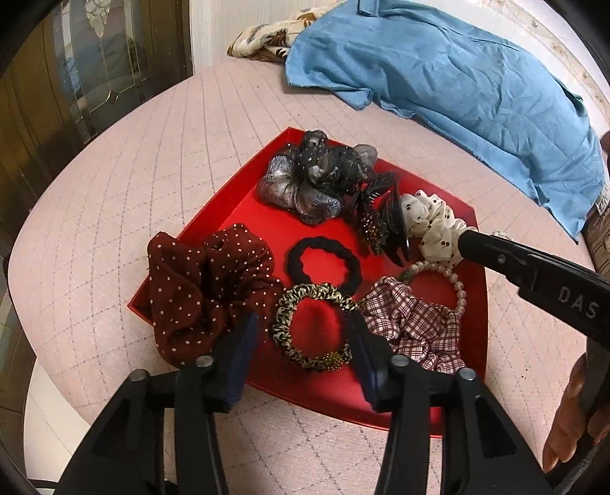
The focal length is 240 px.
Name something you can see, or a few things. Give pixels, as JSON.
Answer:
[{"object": "leopard hair tie", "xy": [311, 328]}]

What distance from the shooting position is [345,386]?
0.440 feet

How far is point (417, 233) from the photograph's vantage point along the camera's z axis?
20.2 cm

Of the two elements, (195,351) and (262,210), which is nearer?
(195,351)

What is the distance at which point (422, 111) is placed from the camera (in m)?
0.407

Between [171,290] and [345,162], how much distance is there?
0.492 feet

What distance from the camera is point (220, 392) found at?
0.060m

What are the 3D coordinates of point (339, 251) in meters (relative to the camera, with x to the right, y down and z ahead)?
(0.029, -0.003, 0.186)

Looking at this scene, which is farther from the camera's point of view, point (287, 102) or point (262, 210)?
point (287, 102)

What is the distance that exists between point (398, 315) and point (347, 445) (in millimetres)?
94

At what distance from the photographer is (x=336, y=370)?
0.435ft

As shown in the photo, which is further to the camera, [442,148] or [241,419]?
[442,148]

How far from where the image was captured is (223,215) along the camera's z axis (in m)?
0.186

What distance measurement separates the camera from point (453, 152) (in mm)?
360

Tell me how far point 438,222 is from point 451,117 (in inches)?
15.82

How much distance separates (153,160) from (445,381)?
34.4 centimetres

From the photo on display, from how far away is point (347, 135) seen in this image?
1.032 feet

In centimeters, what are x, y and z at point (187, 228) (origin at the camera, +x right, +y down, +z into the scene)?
(-7.8, -1.8, 14.4)
